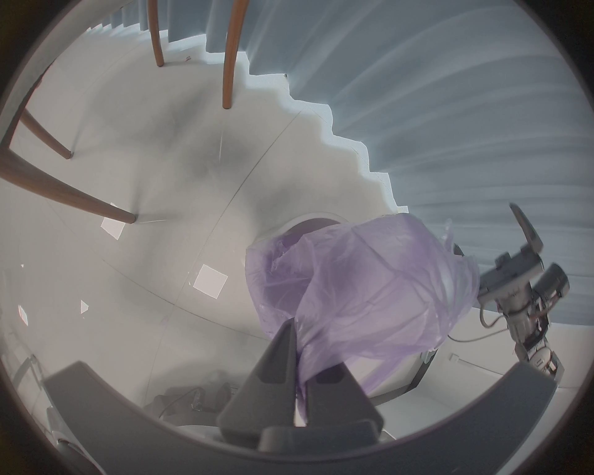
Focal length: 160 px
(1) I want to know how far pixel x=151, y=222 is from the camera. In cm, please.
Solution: Around 32.8 cm.
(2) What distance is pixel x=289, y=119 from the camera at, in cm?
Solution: I'd estimate 46.4 cm.
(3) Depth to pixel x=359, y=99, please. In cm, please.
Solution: That's 37.2 cm.
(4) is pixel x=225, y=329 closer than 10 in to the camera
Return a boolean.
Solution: false
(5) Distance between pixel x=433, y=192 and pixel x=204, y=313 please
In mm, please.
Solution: Somewhere around 886 mm.
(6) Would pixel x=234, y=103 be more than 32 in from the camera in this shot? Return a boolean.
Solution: false
